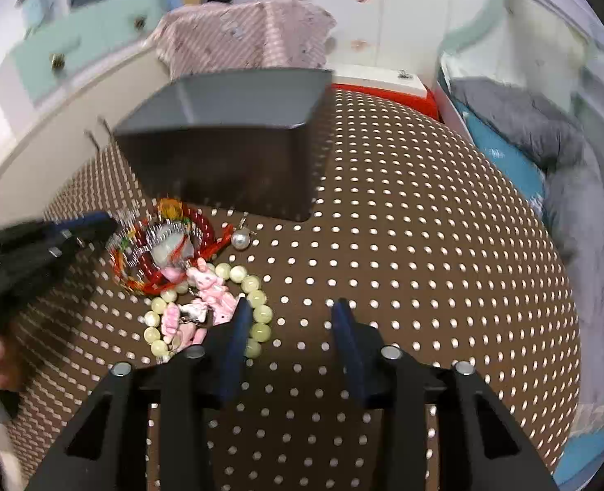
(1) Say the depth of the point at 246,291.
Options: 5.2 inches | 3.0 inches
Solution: 5.2 inches
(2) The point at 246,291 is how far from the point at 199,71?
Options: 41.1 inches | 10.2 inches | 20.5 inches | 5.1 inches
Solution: 41.1 inches
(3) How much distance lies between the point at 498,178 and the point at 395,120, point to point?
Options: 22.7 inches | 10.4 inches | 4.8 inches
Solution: 4.8 inches
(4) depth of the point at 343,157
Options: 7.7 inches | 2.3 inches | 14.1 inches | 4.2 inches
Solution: 7.7 inches
